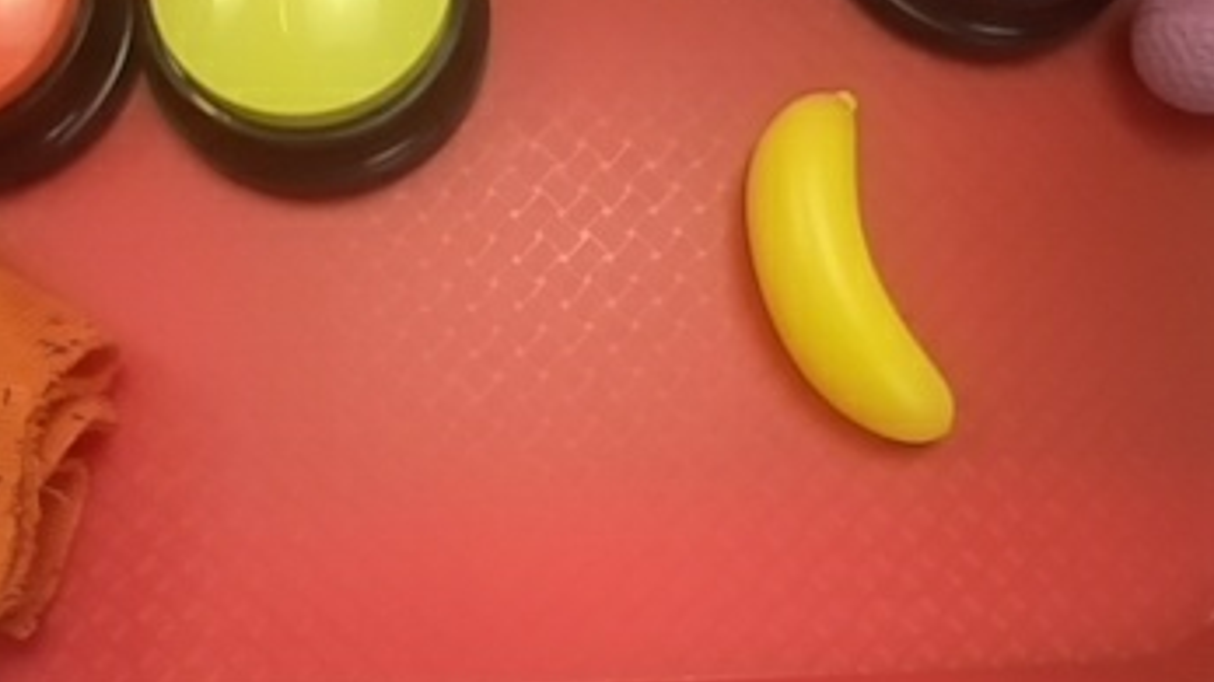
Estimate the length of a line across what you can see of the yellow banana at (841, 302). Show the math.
Real span: about 8.3 cm
Edges: (779, 112), (886, 437)
Apparent span = sqrt((886 - 779)^2 + (437 - 112)^2) = 342 px
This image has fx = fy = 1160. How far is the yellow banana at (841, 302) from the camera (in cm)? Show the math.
Depth = focal length * real span / apparent span = 1160 * 8.3 / 342 = 28.2 cm
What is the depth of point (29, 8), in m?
0.263
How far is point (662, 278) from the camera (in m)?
0.292
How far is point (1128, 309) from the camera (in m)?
0.293
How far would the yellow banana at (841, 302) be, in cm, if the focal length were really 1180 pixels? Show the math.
Depth = focal length * real span / apparent span = 1180 * 8.3 / 342 = 28.6 cm
